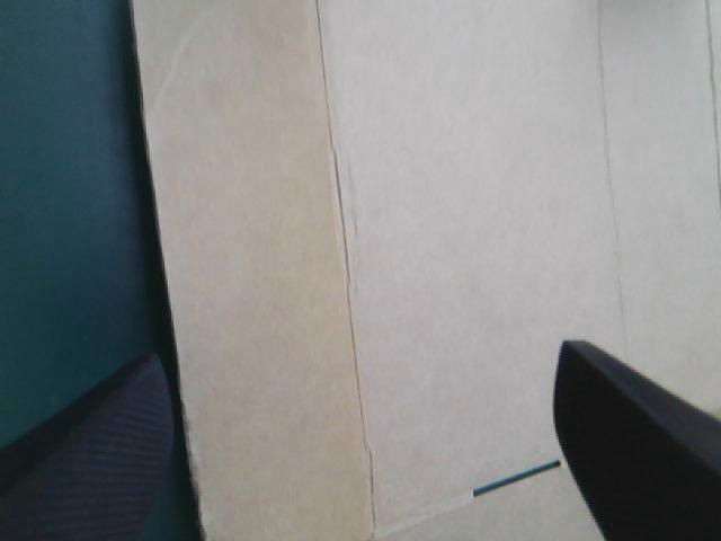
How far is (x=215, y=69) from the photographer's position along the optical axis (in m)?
0.247

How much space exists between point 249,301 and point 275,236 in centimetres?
3.2

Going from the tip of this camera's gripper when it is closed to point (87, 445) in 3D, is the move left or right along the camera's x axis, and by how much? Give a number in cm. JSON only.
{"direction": "left", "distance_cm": 4.3}

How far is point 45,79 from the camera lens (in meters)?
0.221

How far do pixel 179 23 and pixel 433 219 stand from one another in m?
0.151

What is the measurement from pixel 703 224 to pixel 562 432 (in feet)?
1.045

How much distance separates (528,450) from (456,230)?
130mm

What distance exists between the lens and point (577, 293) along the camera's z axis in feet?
1.075

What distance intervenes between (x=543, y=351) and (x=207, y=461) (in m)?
0.189

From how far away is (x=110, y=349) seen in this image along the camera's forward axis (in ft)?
0.755

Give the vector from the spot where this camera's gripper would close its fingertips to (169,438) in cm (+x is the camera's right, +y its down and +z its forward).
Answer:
(-4.1, 1.0, -0.1)

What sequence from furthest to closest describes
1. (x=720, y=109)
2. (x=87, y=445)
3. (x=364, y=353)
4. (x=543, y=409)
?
1. (x=720, y=109)
2. (x=543, y=409)
3. (x=364, y=353)
4. (x=87, y=445)

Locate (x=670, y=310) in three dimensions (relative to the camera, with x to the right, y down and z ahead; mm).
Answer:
(199, 43, 356)

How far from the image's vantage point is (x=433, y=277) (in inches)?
11.43

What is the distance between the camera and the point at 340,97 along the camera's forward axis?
0.890ft

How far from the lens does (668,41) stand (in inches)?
14.21

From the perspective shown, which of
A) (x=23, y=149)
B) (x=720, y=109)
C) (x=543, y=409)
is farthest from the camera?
(x=720, y=109)

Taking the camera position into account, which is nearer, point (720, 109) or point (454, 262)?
point (454, 262)

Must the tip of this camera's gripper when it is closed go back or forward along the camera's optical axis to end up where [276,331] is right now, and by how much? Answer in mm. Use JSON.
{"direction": "forward", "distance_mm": 137}

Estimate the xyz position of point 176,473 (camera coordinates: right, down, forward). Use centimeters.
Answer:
(-7.7, 9.9, 24.0)

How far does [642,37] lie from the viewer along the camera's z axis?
0.352 metres

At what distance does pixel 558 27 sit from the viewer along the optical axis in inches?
12.79

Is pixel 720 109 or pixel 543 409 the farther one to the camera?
pixel 720 109

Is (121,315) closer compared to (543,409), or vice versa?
(121,315)

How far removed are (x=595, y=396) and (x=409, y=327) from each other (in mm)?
185

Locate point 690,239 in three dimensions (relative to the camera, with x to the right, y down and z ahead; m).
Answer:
(0.216, -0.002, 0.365)

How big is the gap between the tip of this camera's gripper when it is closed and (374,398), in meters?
0.163
